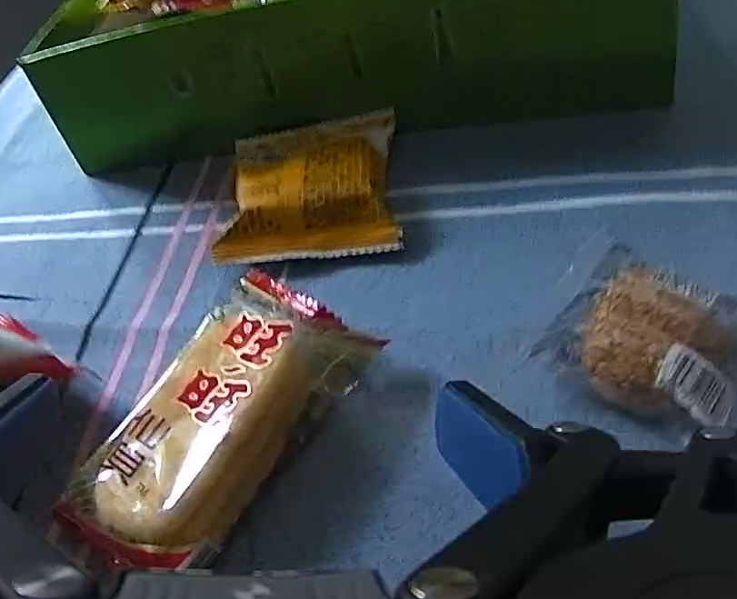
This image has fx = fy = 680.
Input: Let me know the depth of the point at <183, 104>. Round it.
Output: 27 centimeters.
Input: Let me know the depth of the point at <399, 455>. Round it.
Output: 19 centimeters.
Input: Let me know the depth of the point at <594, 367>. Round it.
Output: 18 centimeters.
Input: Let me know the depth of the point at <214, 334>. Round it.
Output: 19 centimeters.
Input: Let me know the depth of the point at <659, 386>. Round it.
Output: 16 centimeters.
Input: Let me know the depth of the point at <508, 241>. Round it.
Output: 23 centimeters.
